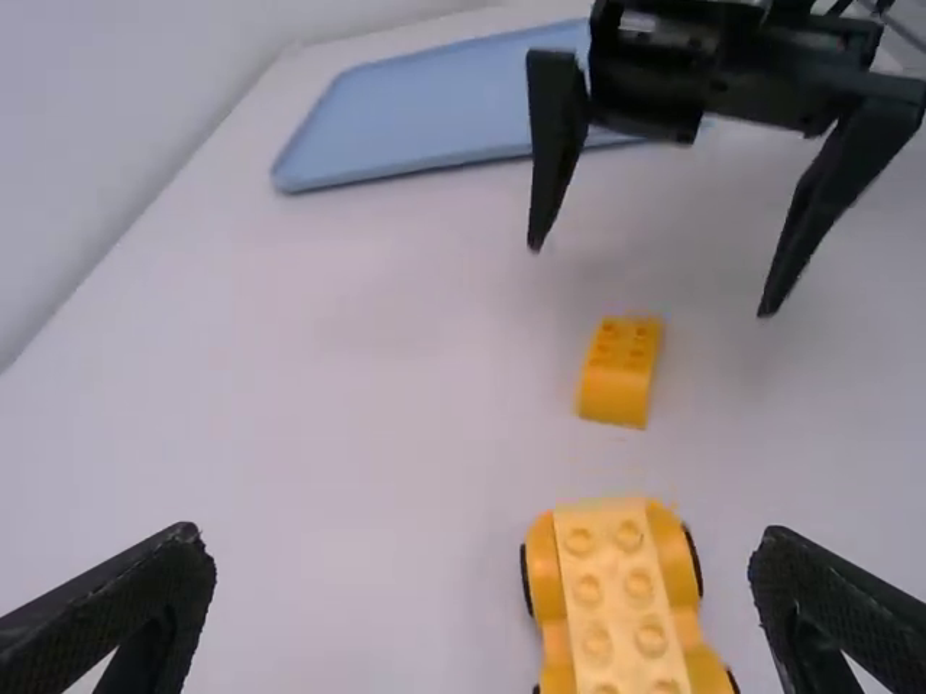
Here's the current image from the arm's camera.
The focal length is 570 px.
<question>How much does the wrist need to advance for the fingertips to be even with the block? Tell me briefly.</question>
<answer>About 15.9 cm, forward only.</answer>
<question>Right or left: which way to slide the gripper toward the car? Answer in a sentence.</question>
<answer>Pretty sure it's right.</answer>
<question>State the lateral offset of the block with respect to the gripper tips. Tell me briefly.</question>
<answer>6.7 cm right or so.</answer>
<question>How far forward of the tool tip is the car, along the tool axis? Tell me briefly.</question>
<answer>Something like 5.4 cm.</answer>
